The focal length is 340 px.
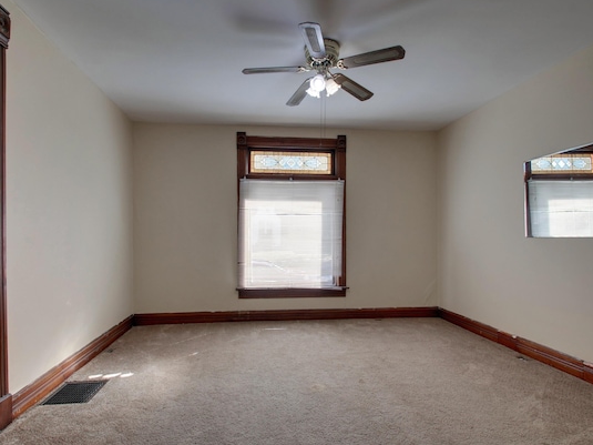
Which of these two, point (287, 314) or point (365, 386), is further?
point (287, 314)

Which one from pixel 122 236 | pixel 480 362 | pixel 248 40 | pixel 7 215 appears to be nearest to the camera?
pixel 7 215

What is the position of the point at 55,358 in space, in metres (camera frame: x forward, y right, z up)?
(2.62, -1.90, -1.08)

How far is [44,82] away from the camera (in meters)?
2.50

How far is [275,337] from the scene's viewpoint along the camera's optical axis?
3.87 metres

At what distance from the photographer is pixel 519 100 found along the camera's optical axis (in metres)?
3.53

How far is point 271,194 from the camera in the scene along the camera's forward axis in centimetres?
466

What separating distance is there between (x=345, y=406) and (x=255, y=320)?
2.39 metres

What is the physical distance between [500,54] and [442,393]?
9.03 ft

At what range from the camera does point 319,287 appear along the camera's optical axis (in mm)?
4707

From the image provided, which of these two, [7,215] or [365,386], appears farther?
[365,386]

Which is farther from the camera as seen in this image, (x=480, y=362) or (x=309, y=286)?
(x=309, y=286)

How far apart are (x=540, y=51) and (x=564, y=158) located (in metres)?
0.93

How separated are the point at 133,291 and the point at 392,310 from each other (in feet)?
11.6

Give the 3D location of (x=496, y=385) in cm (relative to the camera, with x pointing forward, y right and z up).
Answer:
(272, 155, -127)

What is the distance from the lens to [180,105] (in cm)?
392

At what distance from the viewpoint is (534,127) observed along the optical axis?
3360mm

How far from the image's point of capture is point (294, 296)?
15.4 feet

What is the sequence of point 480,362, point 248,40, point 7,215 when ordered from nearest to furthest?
point 7,215 → point 248,40 → point 480,362

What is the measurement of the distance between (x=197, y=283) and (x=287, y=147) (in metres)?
2.23

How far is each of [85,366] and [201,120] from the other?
3.06 meters

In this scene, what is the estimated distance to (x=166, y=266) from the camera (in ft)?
14.7

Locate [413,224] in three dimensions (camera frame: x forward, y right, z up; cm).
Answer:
(500, 169, -3)
